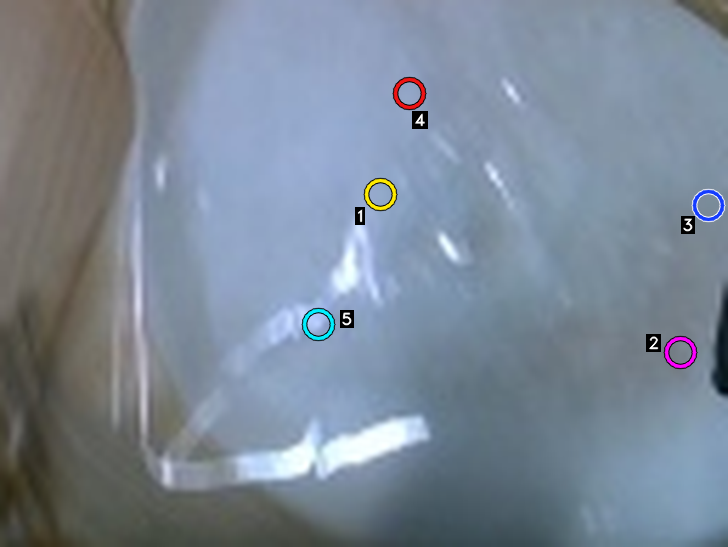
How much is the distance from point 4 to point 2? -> approximately 0.039 m
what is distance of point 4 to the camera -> approximately 0.139 m
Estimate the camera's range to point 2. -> approximately 0.133 m
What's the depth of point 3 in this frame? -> approximately 0.149 m
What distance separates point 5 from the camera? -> approximately 0.125 m
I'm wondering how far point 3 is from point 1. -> approximately 0.041 m
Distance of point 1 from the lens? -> approximately 0.131 m
